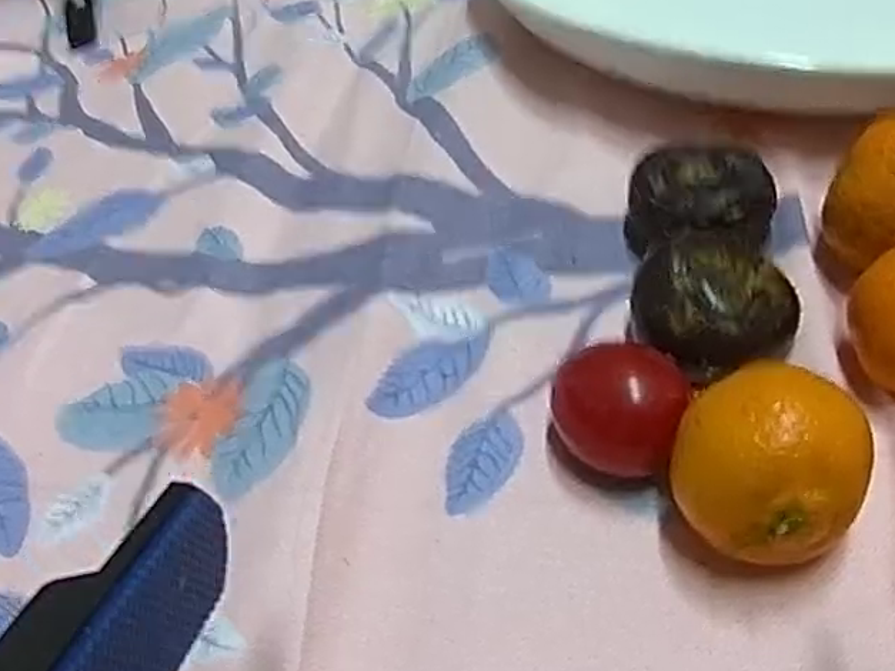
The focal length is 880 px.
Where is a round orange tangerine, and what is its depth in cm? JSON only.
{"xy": [771, 464], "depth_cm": 15.3}
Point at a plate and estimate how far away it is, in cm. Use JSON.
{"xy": [865, 87], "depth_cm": 25.5}
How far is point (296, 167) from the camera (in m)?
0.286
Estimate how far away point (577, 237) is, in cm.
25.1
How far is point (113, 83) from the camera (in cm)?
35.3
